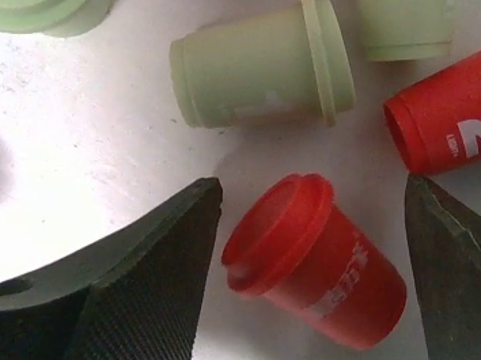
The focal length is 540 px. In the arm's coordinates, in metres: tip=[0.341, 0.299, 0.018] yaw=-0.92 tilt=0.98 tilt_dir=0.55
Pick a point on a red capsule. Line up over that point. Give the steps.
Red capsule: at (317, 261)
Where the gripper would land: (293, 193)
Offset right in the picture: about 0.002 m
Offset up in the picture: about -0.014 m
Picture right, in the arm's axes = (cos(yaw), sin(yaw)) = (cos(-0.92), sin(-0.92)) = (0.606, -0.796)
Picture up, in the arm's axes = (-sin(yaw), cos(yaw)) = (0.796, 0.606)
Move = offset right * picture right + offset up * picture up = 0.002 * (0.606, -0.796) + (-0.014) * (0.796, 0.606) = (-0.010, -0.010) m
Target = tip + move = (0.341, 0.299) + (-0.010, -0.010) = (0.331, 0.289) m
Distance to move = sqrt((-0.010)^2 + (-0.010)^2) = 0.014 m
Lined up already (within 0.02 m)? 0.014 < 0.02, so yes
